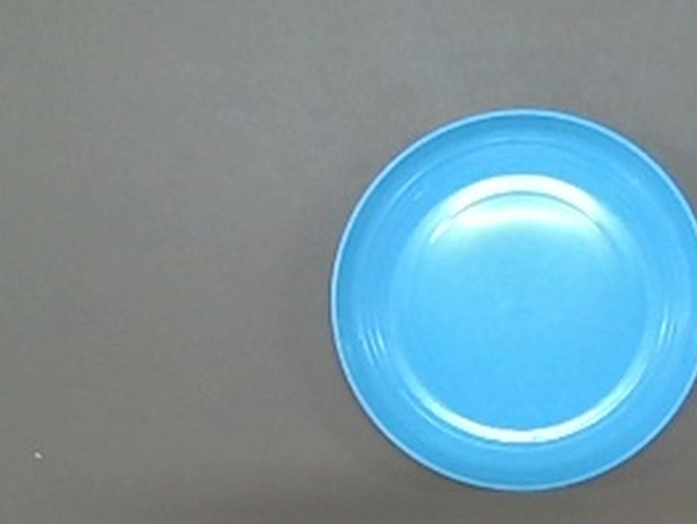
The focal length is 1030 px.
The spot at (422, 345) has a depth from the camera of 55 cm.
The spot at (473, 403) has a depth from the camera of 55 cm.
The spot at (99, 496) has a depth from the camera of 58 cm.
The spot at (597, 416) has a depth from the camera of 54 cm.
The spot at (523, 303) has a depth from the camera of 55 cm.
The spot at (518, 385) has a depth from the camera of 55 cm.
